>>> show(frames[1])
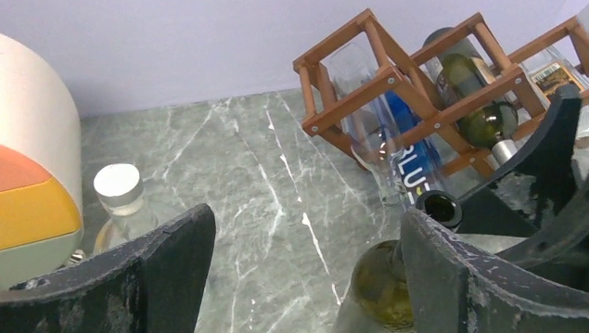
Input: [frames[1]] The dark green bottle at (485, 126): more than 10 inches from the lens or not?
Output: yes
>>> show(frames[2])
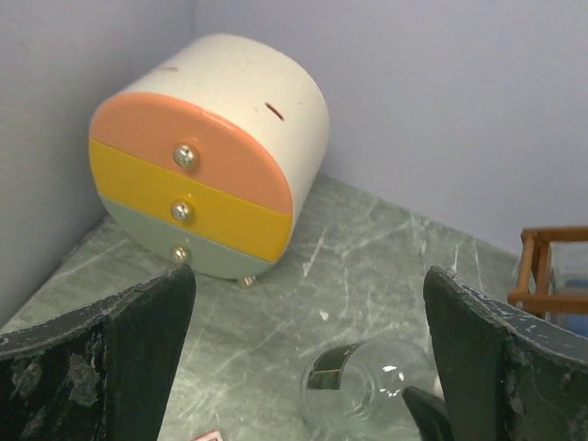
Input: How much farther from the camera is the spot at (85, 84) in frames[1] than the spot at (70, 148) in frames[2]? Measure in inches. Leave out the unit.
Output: 6.4
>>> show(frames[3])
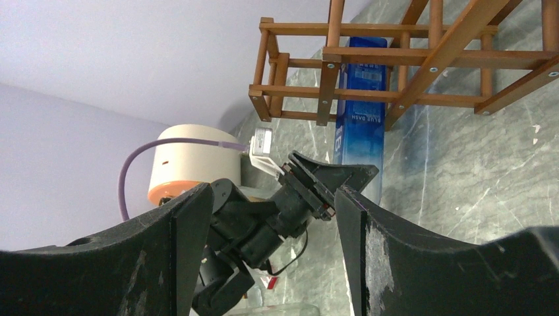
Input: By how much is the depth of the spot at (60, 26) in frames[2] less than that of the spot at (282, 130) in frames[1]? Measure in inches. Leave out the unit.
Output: 10.9
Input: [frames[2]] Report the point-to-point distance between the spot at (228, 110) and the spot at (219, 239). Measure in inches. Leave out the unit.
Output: 6.0
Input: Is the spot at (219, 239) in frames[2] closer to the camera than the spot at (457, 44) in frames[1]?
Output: yes
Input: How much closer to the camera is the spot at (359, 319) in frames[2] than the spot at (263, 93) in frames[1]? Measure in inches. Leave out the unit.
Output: 7.8
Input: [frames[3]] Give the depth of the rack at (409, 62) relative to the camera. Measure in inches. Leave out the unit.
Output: 11.7
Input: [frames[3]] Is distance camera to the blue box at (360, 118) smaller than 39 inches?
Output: yes
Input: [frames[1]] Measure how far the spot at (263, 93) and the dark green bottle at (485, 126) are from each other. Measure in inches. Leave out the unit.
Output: 15.9
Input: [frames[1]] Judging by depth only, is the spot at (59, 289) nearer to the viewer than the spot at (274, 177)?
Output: yes
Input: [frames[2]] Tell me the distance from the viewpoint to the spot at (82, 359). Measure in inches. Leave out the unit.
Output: 3.3
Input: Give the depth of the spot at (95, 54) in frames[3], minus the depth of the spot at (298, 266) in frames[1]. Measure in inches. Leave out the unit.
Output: 6.9
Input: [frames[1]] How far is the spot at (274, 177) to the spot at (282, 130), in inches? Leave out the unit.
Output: 4.1
